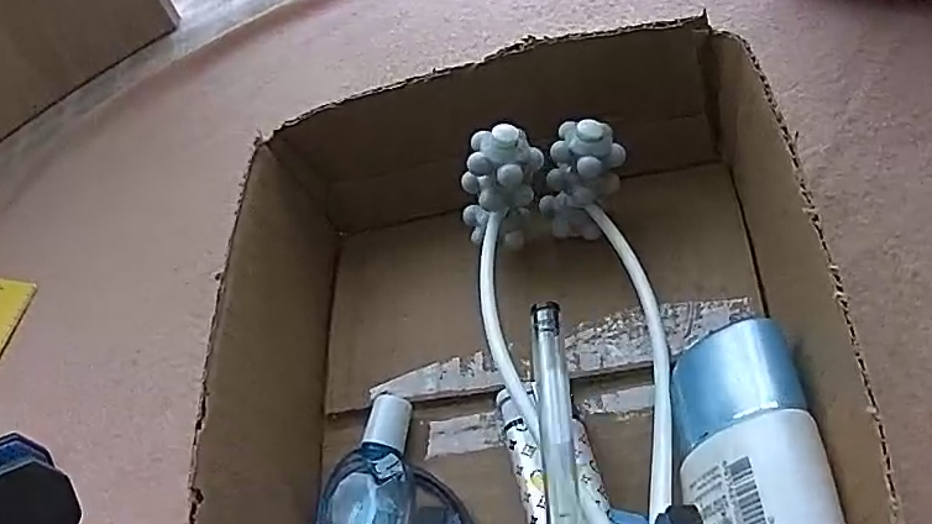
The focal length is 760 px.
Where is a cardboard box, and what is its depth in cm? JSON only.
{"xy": [347, 286], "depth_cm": 28.2}
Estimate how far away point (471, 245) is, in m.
0.277
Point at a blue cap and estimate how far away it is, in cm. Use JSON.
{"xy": [732, 375], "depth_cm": 19.3}
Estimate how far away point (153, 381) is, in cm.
29.5
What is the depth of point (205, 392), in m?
0.202
